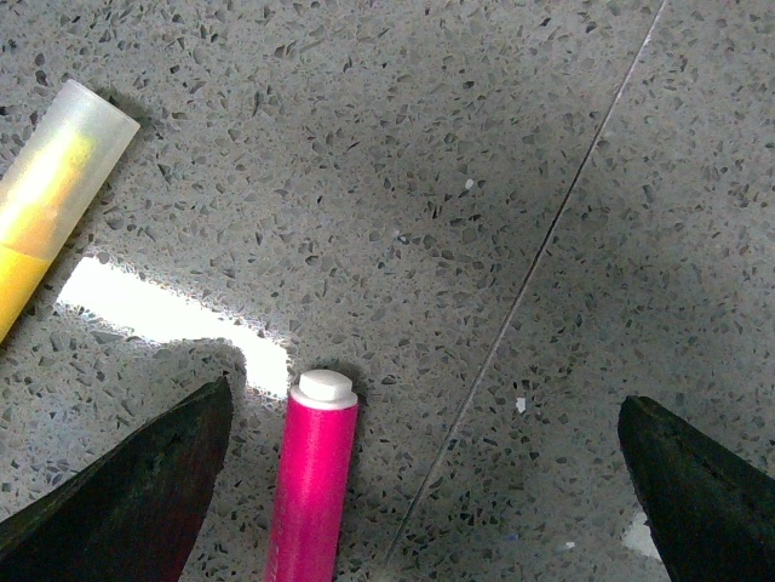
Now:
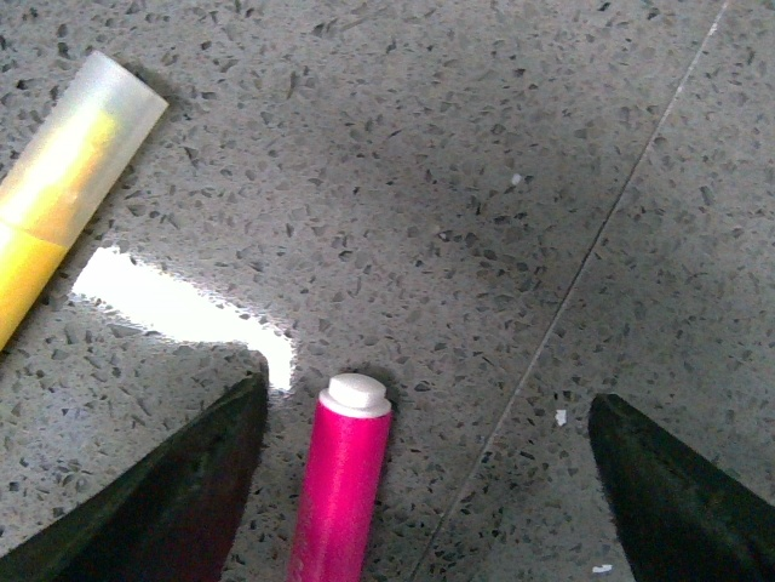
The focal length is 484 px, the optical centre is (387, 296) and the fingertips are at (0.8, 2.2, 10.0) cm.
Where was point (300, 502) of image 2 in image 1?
[277, 492]
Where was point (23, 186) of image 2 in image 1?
[6, 206]
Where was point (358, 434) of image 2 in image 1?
[327, 426]
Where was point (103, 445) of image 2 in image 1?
[90, 445]
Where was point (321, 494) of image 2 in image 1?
[295, 484]
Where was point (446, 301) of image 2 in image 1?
[407, 299]
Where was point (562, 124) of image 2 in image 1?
[510, 131]
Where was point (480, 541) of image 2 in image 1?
[449, 524]
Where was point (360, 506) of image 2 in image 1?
[332, 494]
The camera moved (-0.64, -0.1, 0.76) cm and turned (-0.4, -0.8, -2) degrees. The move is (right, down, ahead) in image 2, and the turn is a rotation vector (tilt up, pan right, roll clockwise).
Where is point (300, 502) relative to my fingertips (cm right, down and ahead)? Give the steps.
Match in image 1: (277, 492)
Lens distortion: small
With the camera's turn undone = (277, 492) rotated by (0.4, 0.8, 2) degrees = (278, 484)
Disparity in x = 278 - 300 = -22 px
Pixels from centre = 278 - 387 = -109 px
Depth = (focal length · move right - pixels from centre · move ahead) / disparity = (484 · (-0.64) - (-109) · 0.76) / (-22) = (-309.76 - (-82.84)) / (-22) = -226.92 / (-22) = 10.3 cm
Right of the camera = (x - centre x) · depth / focal length = (300 - 387) · 10.3 / 484 = -1.9 cm
Down from the camera = (y - centre y) · depth / focal length = (502 - 296) · 10.3 / 484 = 4.4 cm
From the fingertips = (right, down, depth) - fingertips = (-1.9, 4.4, 10.3) - (0.8, 2.2, 10.0) = (-2.7, 2.2, 0.3) cm
Would closing now pinch that exact spot? no
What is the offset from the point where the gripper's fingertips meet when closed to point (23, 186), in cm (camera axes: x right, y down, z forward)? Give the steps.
Match in image 1: (6, 206)
Lens distortion: small
With the camera's turn undone = (6, 206) rotated by (0.4, 0.8, 2) degrees = (20, 190)
Disparity in y = 190 - 186 = 4 px, too small to triangulate
Estimated depth ≈ 8.5 cm
Right of the camera = (x - centre x) · depth / focal length = (23 - 387) · 8.5 / 484 = -6.4 cm
Down from the camera = (y - centre y) · depth / focal length = (186 - 296) · 8.5 / 484 = -1.9 cm
From the fingertips = (right, down, depth) - fingertips = (-6.4, -1.9, 8.5) - (0.8, 2.2, 10.0) = (-7.2, -4.1, -1.5) cm
Would closing now pinch that exact spot? no
